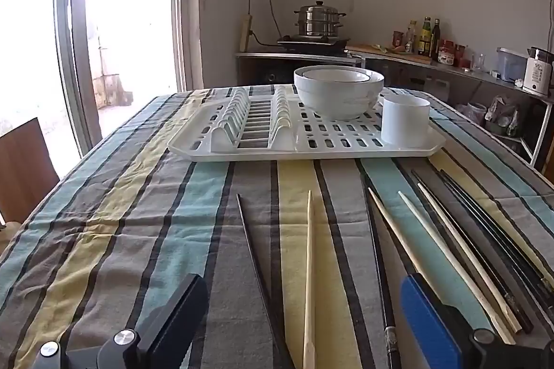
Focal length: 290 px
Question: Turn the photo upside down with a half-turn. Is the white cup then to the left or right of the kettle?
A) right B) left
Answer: A

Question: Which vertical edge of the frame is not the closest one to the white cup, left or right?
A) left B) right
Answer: A

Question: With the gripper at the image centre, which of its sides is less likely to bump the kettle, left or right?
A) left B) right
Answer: A

